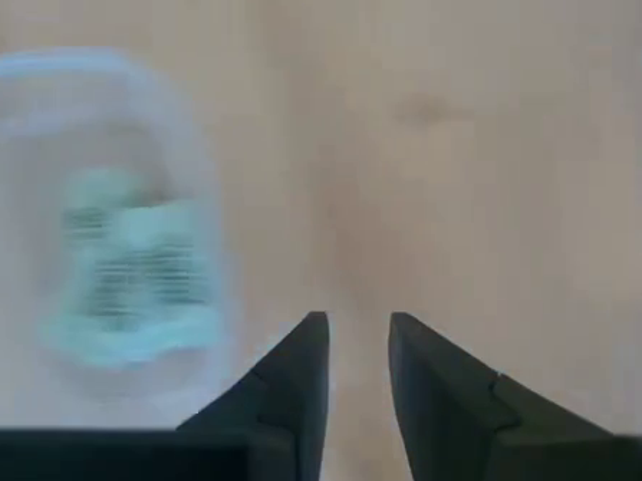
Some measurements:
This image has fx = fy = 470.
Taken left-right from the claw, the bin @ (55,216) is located 115 mm to the left.
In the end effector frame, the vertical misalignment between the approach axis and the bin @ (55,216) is 5 mm up.
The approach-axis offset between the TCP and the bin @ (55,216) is 86 mm.
